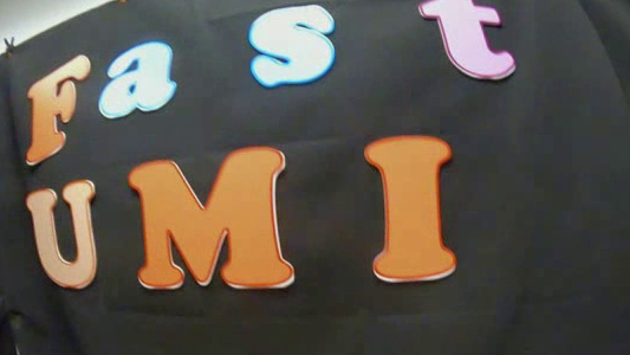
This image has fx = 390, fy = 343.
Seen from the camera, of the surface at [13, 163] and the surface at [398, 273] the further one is the surface at [13, 163].
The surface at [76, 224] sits 32.2 inches from the camera.
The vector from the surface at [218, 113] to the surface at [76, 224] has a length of 18.9 inches.
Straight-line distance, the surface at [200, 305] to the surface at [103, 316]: 11.5 inches.
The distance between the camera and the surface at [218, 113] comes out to 31.5 inches.
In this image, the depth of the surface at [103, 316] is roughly 30.6 inches.
